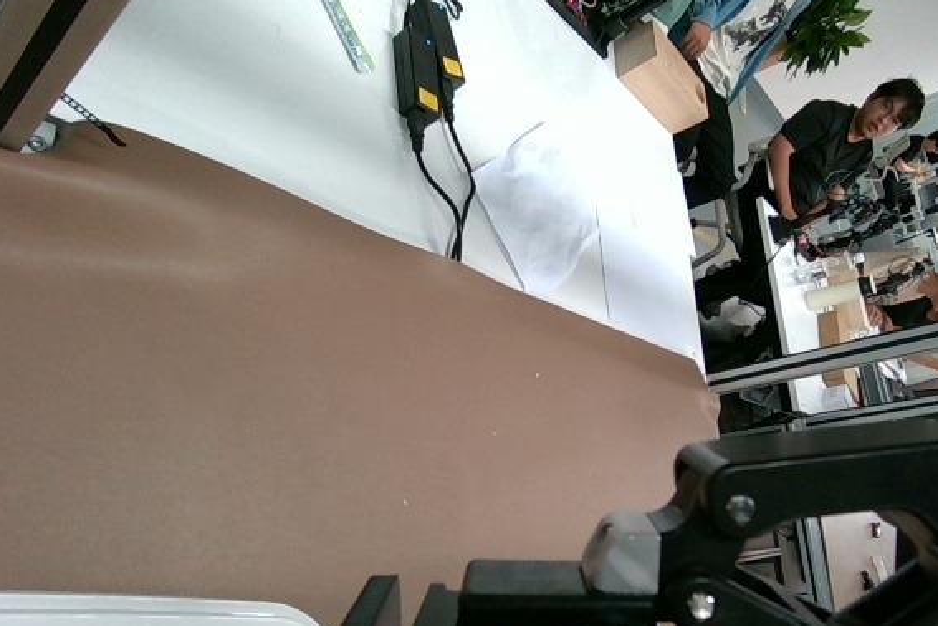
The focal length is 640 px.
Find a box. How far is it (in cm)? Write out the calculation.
Position in the image: (652, 68)
Endpoints: (637, 98), (684, 60)
Size in pixels = √((684 − 637)² + (98 − 60)²) = 60 px
True size ≈ 12.5 cm
Depth = focal length × true size ÷ size in pixels = 640 × 12.5 ÷ 60 = 133.3 cm
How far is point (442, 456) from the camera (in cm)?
68.9
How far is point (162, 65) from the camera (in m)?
0.539
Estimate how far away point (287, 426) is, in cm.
55.2
